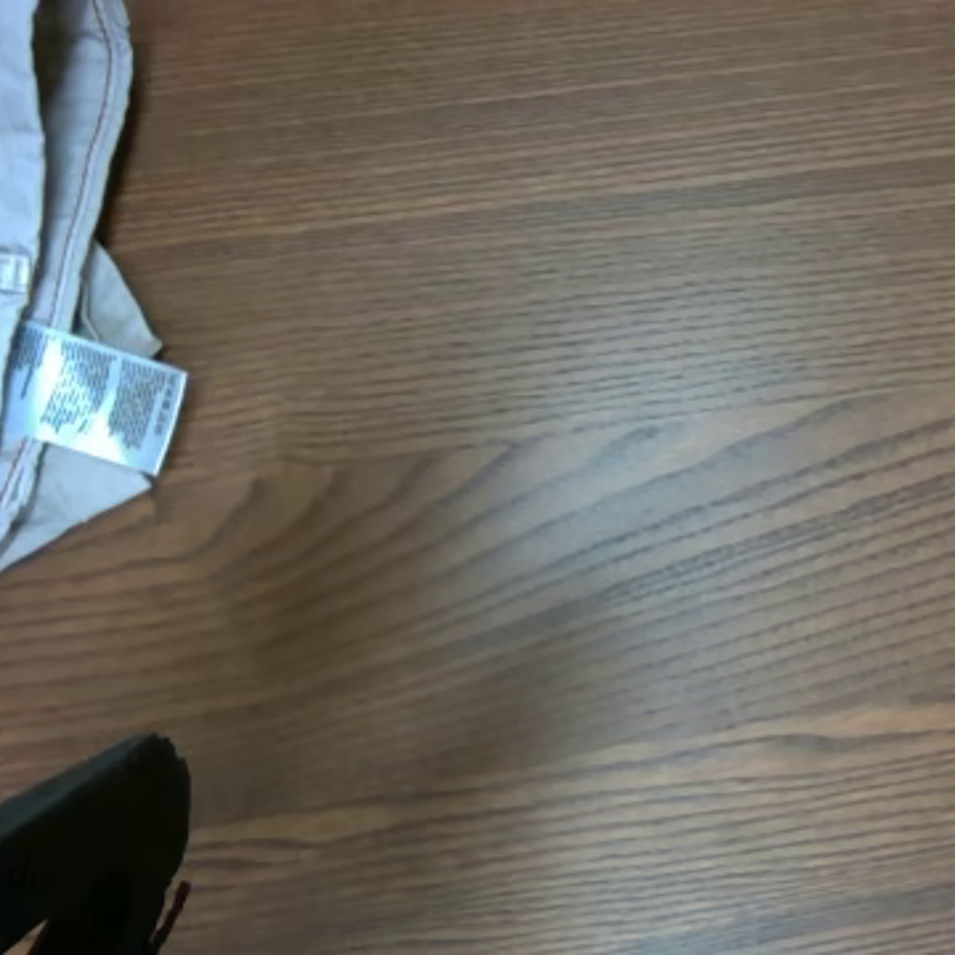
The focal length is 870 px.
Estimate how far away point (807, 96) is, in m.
0.346
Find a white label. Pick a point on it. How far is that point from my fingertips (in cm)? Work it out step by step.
Where the fingertips would meet: at (591, 786), depth ≈ 9.5 cm
White label: at (94, 396), depth ≈ 28.4 cm
Ahead = object depth − fingertip depth = 28.4 − 9.5 = 18.9 cm
Right of the fingertips ≈ -16.7 cm
Down from the fingertips ≈ -6.2 cm
Straight-line distance = √(ahead² + right² + down²) = √(18.9² + (-16.7)² + (-6.2)²) = 26.0 cm
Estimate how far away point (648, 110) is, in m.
0.339
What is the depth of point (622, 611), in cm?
32.7
